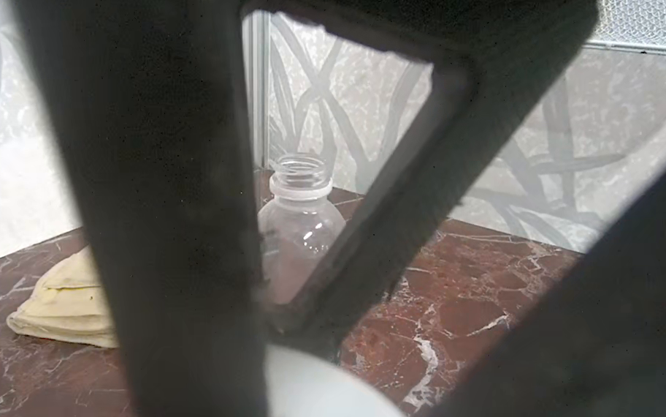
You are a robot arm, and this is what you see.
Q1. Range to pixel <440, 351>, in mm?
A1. 431 mm.

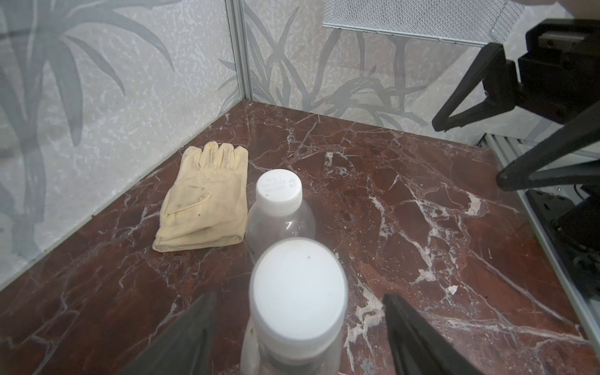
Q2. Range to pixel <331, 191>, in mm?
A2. 409 mm.

